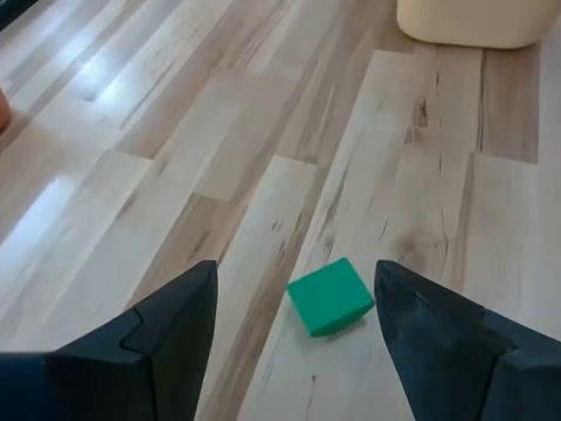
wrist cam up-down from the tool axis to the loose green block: down 0.05 metres
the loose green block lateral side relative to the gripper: right
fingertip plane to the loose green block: 0.08 metres
